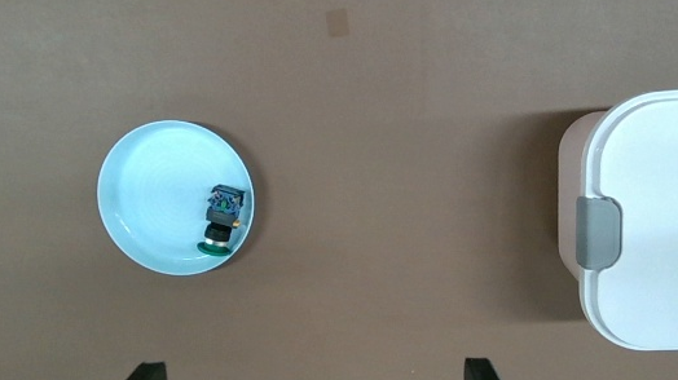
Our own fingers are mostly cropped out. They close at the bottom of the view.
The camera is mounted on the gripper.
Q: Please estimate how far the box near x=677, y=225 lies ahead of the gripper tips along its pointing axis. Answer in centimeters.
A: 27.2 cm.
Q: how far sideways is the box near x=677, y=225 from the tool tip
Answer in centimeters.
A: 29.5 cm to the right.
